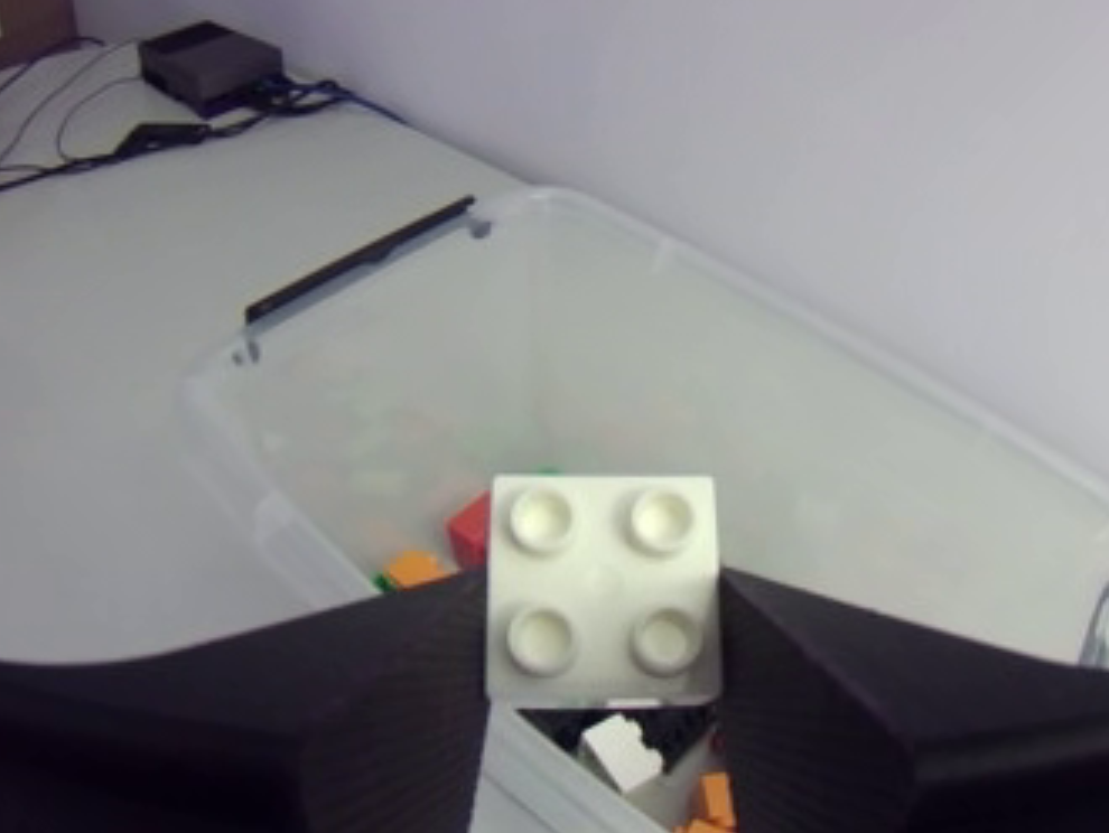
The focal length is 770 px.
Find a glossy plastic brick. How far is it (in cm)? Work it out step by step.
Pixel: (603, 542)
Edges: (604, 478), (604, 703)
Span in pixels = 703 - 478 = 225 px
Real span ≈ 3.0 cm
Distance from the camera = focal length · real span / span in pixels = 770 · 3.0 / 225 = 10.3 cm
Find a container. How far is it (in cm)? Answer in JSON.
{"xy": [552, 340], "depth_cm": 35.1}
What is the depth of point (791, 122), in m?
0.501
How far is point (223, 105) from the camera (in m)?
0.766
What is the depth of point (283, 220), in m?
0.610
